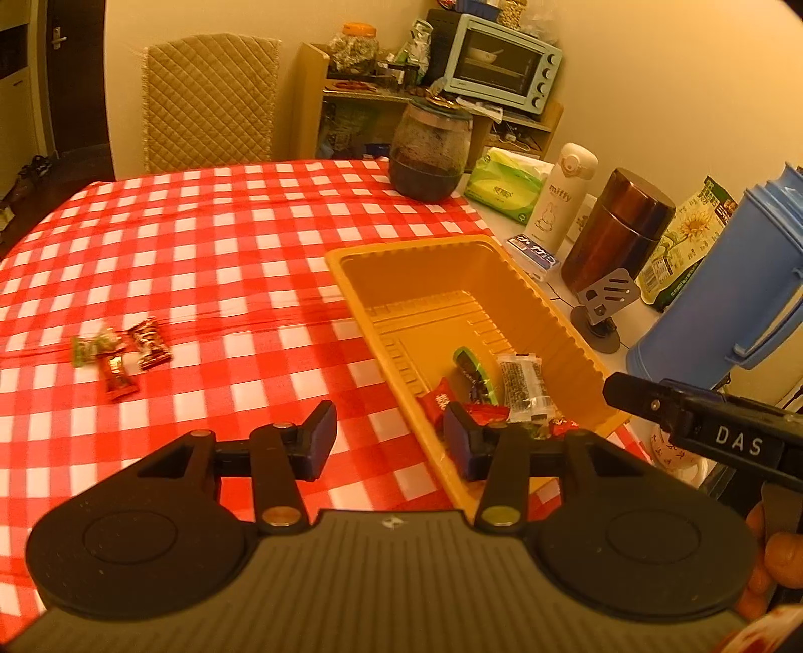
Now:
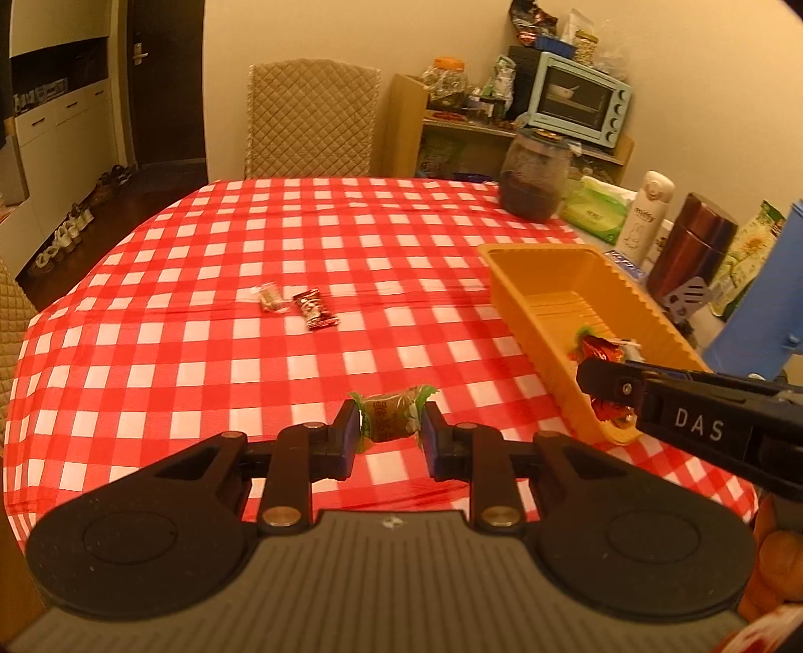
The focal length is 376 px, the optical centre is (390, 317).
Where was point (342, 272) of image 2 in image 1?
[187, 290]
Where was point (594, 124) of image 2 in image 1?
[519, 89]
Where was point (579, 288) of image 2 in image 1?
[470, 287]
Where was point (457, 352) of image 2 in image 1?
[301, 386]
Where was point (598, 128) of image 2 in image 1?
[524, 94]
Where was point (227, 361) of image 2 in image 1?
[68, 410]
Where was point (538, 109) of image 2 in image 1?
[455, 74]
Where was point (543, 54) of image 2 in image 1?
[463, 16]
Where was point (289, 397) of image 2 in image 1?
[121, 450]
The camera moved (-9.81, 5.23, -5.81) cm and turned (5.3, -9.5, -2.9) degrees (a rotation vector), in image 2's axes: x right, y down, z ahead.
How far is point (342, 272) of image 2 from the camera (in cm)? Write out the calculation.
Same point in image 1: (187, 290)
Lens distortion: too large to triangulate
Depth ≈ 45.9 cm
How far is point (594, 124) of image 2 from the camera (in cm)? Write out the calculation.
Same point in image 1: (519, 89)
Lens distortion: too large to triangulate
Depth ≈ 116.5 cm
